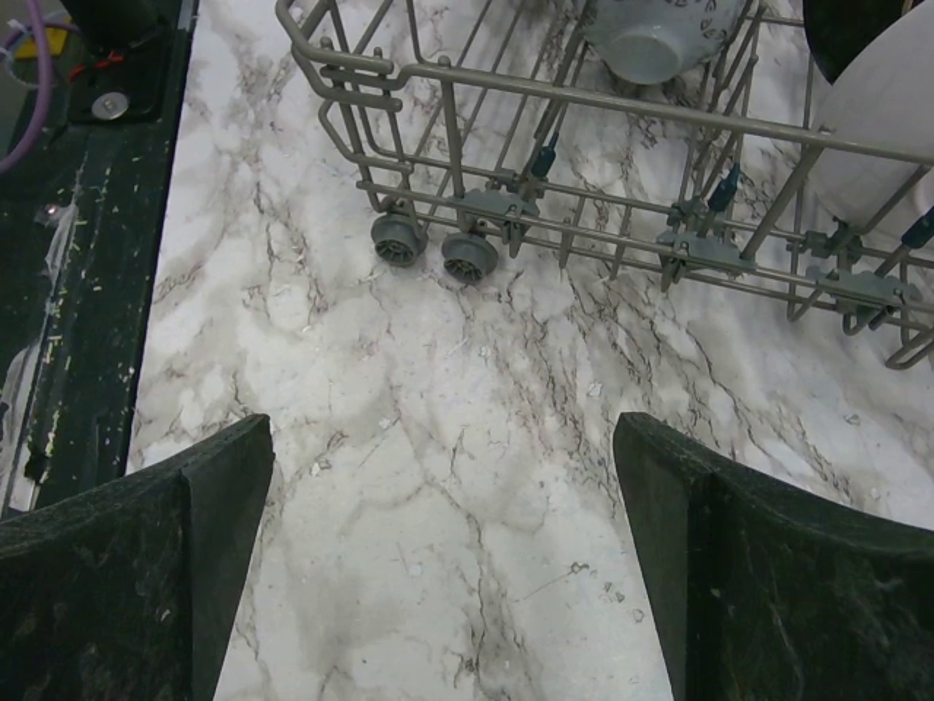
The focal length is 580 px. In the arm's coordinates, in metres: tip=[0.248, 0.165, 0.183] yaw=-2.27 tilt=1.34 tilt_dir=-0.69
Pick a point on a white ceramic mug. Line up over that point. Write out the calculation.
White ceramic mug: pixel (650, 40)
Spot straight below the gripper: (464, 532)
Error right in the picture ≈ 0.120 m
Error up in the picture ≈ 0.276 m
Picture right, in the arm's axes = (cos(yaw), sin(yaw)) = (cos(-2.27), sin(-2.27)) = (-0.644, -0.765)
Picture up, in the arm's axes = (-sin(yaw), cos(yaw)) = (0.765, -0.644)
Move = error right × picture right + error up × picture up = 0.120 × (-0.644, -0.765) + 0.276 × (0.765, -0.644) = (0.134, -0.270) m
Goal = tip + move = (0.248, 0.165) + (0.134, -0.270) = (0.382, -0.105) m
Length of the move = √(0.134² + (-0.270)²) = 0.301 m
Lined up before moving (within 0.02 m)? 0.301 ≥ 0.02, so no
